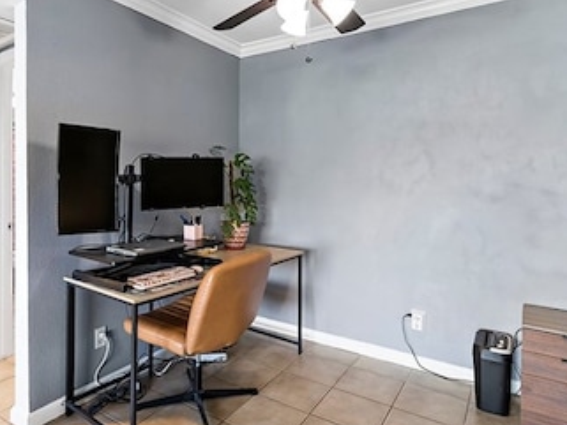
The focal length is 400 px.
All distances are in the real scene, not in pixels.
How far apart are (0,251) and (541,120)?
12.0 ft

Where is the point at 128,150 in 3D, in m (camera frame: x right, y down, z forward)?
(-1.04, -0.42, 2.49)

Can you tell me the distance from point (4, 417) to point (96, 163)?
149 cm

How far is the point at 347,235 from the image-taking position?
10.7 ft

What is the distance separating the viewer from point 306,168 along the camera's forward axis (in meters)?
3.36

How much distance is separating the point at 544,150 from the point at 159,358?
2.81 metres

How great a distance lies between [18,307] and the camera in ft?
6.53

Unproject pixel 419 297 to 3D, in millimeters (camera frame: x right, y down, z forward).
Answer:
(892, 560, 3027)

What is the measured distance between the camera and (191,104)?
303 centimetres

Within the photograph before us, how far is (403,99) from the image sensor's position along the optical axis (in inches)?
117

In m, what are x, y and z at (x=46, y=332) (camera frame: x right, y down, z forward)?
(-1.30, 0.64, 2.06)

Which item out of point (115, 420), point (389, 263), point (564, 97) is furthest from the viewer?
point (389, 263)

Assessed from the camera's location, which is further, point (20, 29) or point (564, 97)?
point (564, 97)

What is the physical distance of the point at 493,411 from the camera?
256 centimetres

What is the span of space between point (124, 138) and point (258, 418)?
1.83 meters

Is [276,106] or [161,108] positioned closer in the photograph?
[161,108]

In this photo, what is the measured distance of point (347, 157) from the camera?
126 inches

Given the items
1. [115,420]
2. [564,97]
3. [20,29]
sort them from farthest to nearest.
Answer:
1. [564,97]
2. [115,420]
3. [20,29]

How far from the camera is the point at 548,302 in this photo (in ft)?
8.81

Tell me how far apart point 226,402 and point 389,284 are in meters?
1.41

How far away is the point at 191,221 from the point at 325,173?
1135 millimetres

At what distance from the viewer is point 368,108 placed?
309 cm

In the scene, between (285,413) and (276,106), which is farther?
(276,106)
